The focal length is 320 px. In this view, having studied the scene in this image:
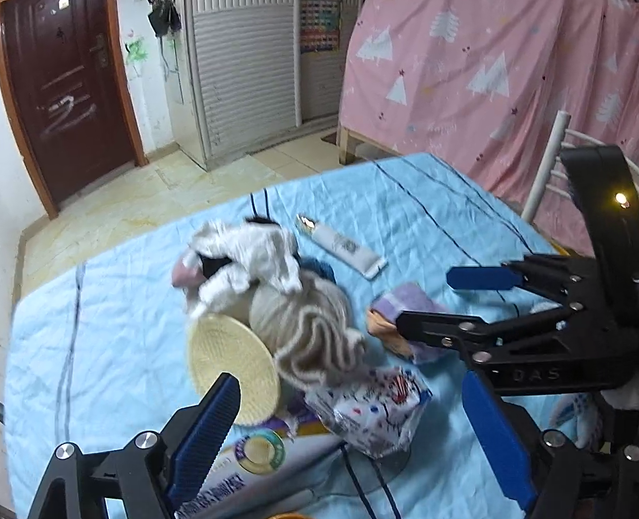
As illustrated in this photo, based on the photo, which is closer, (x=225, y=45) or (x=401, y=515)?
(x=401, y=515)

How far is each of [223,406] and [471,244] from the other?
10.72 inches

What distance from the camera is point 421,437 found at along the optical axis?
0.518 feet

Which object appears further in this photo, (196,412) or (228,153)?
(228,153)

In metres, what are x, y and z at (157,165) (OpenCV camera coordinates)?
(-1.230, -0.727, 2.089)

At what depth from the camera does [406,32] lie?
3.937ft

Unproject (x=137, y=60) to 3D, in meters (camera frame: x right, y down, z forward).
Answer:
(-1.304, -1.428, 1.611)

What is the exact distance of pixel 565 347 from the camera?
0.099m

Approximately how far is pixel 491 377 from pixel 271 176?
1869 mm

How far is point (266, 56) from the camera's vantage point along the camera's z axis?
170.1 cm

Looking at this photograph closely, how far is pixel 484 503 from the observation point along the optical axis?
4.81 inches

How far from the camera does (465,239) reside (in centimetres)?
29.0

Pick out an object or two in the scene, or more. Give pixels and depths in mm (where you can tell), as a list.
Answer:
- pale round lid (232, 368)
- pink curtain (526, 61): 886 mm
- blue-covered table (450, 210): 319 mm
- purple-and-white carton (244, 477): 124 mm
- crumpled white wrapper (373, 417): 138 mm
- white chair (552, 163): 524 mm

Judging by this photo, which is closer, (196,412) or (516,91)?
(196,412)

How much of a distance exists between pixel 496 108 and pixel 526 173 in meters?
0.307

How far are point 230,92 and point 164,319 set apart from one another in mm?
1899

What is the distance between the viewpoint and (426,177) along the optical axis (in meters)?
0.371

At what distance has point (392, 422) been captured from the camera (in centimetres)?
13.9
